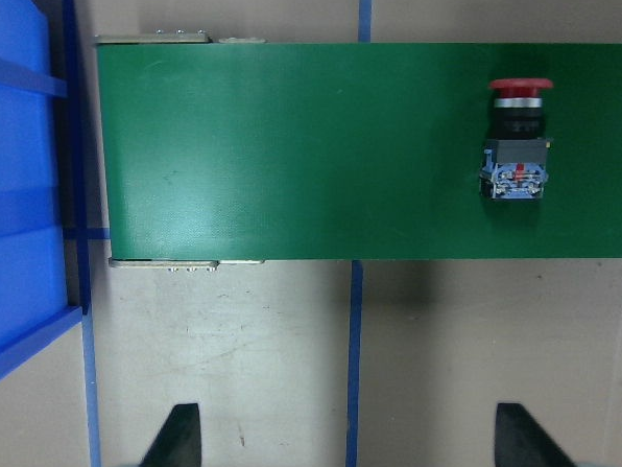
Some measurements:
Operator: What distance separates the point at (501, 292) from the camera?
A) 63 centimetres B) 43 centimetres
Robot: B) 43 centimetres
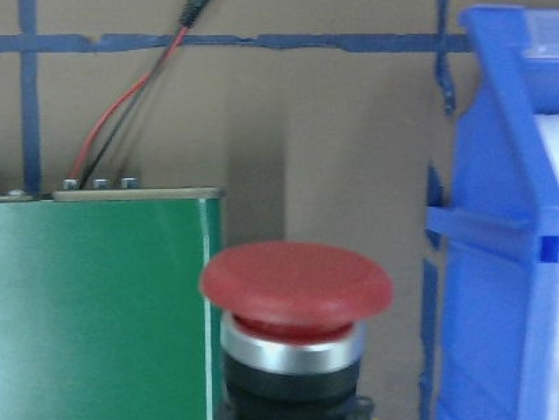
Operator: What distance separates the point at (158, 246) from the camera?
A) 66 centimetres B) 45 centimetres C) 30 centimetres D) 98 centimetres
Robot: C) 30 centimetres
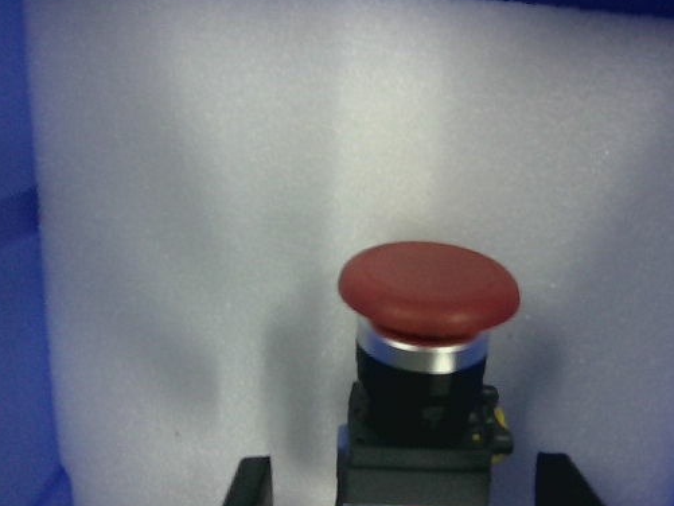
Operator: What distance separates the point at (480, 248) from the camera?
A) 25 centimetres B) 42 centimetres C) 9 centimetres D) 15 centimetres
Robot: D) 15 centimetres
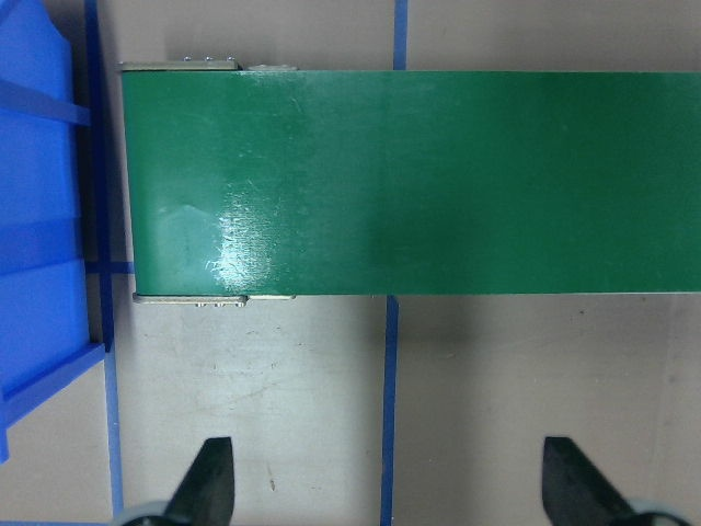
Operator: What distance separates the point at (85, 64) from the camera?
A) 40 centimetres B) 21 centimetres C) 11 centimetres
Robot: A) 40 centimetres
